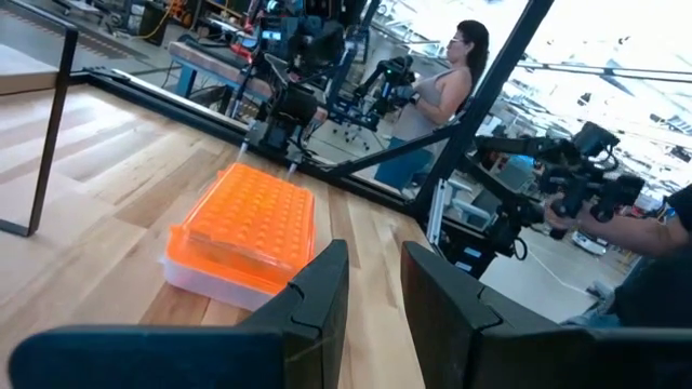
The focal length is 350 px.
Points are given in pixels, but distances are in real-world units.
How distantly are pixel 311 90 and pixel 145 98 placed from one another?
12.74 inches

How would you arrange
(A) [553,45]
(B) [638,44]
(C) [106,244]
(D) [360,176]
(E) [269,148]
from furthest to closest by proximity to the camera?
(A) [553,45], (B) [638,44], (D) [360,176], (E) [269,148], (C) [106,244]

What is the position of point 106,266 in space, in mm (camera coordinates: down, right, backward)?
(61, -213, -306)

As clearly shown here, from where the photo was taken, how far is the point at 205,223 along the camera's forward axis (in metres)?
0.326

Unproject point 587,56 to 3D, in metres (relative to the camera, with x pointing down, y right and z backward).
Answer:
(-1.526, 2.588, -3.747)

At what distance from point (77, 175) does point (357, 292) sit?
1.175ft

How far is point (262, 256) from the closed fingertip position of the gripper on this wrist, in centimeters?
23.4

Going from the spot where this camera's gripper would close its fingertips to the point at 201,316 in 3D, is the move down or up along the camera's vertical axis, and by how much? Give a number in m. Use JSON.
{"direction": "down", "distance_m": 0.085}

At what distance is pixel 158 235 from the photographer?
37.4 centimetres

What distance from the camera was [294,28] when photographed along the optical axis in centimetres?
61.6

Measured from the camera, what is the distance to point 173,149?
57.5 centimetres

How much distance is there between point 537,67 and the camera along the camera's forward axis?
3955 millimetres

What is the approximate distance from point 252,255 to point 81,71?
0.603 meters

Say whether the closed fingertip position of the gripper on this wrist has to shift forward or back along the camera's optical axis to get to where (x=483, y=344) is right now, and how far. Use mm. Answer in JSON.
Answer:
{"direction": "back", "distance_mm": 52}

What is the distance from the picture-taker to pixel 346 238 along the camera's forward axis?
0.572 metres

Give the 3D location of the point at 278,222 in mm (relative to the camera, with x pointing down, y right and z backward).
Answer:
(27, -77, -388)

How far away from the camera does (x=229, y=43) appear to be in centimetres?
232.8

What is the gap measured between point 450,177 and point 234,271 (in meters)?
0.590

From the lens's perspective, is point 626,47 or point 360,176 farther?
point 626,47

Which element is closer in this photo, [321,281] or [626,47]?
[321,281]

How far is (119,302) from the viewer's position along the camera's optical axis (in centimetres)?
28.2

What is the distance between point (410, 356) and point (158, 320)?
0.838ft

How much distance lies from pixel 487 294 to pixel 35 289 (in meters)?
0.327

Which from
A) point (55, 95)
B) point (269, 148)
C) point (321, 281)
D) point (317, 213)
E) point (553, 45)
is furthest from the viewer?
point (553, 45)

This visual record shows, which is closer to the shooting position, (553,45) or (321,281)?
(321,281)

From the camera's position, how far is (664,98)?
3.405 m

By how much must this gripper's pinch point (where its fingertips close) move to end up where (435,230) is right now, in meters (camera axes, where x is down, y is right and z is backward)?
(0.052, 0.176, -0.644)
